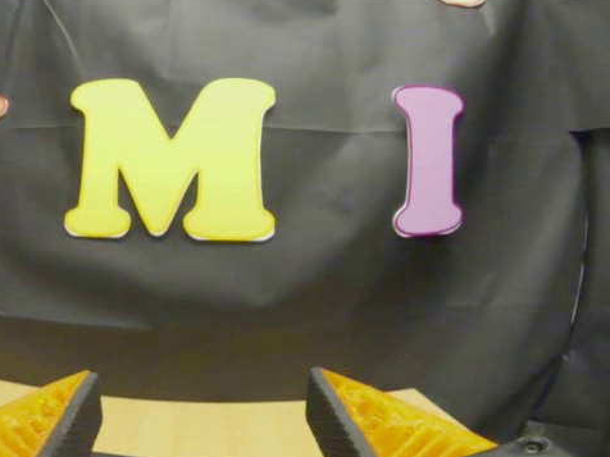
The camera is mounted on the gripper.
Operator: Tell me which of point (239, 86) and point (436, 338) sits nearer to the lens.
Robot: point (239, 86)
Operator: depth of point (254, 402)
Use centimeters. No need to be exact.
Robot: 74
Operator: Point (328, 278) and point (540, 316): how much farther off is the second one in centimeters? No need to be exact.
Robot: 11
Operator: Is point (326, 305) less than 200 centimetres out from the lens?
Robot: yes
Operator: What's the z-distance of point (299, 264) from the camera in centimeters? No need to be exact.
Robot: 69
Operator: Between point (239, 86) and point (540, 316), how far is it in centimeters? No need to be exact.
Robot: 85
